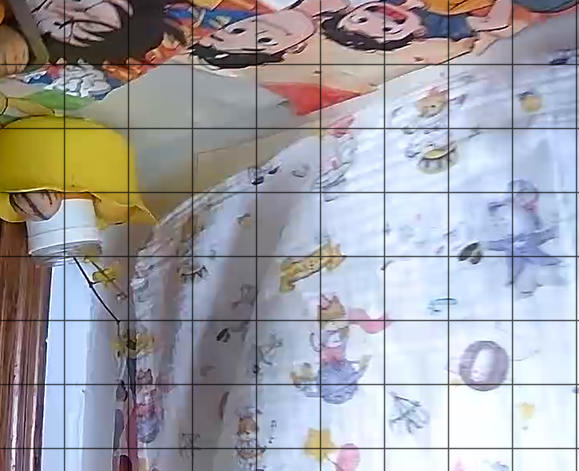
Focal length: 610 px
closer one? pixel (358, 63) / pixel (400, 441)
pixel (400, 441)
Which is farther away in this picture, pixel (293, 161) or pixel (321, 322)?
pixel (293, 161)
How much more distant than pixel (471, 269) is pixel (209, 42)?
6.1 cm
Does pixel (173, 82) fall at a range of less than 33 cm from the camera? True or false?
false
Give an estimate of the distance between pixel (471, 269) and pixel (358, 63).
20.4 cm
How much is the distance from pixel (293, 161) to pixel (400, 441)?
26.5 cm
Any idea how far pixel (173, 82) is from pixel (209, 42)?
9.0 cm
